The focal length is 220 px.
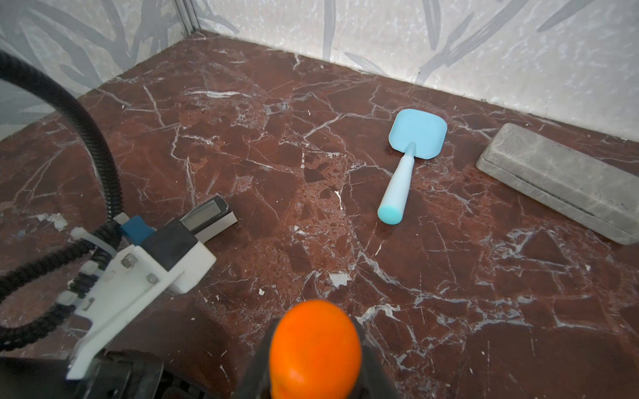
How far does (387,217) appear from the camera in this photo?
0.780ft

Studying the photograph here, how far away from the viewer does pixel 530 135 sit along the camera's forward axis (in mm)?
283

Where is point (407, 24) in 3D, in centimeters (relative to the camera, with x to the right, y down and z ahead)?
(16.9, -29.0, 39.4)

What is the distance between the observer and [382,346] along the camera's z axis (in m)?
0.19

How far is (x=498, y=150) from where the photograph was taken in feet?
0.89

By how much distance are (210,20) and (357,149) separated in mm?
552

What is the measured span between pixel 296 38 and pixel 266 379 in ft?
1.93

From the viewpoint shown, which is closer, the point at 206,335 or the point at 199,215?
the point at 206,335

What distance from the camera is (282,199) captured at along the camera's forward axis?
279mm

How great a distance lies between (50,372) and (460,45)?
567mm

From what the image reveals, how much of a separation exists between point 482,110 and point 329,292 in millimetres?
372

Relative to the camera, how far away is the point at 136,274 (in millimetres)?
151

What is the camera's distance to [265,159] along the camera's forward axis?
31.6cm

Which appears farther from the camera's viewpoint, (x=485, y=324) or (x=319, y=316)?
(x=485, y=324)

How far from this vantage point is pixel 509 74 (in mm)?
372

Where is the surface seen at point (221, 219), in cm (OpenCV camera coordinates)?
(-9.6, 1.9, 24.3)

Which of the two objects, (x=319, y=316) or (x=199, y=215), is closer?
(x=319, y=316)

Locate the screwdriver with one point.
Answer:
(314, 345)
